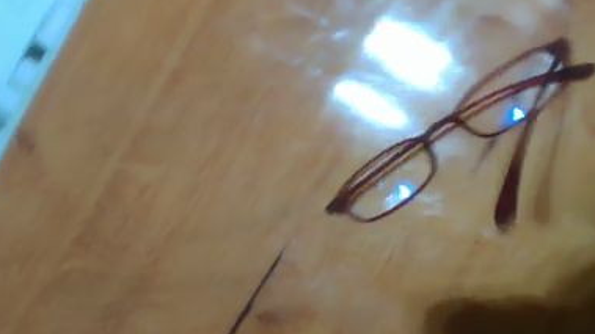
Seen from the camera, the point at (405, 234) lies at a depth of 351 mm.
Straight-line distance, the point at (49, 265) to the point at (383, 204): 195 mm.
A straight line from the point at (73, 301) to the point at (126, 74) would be 132 mm long.
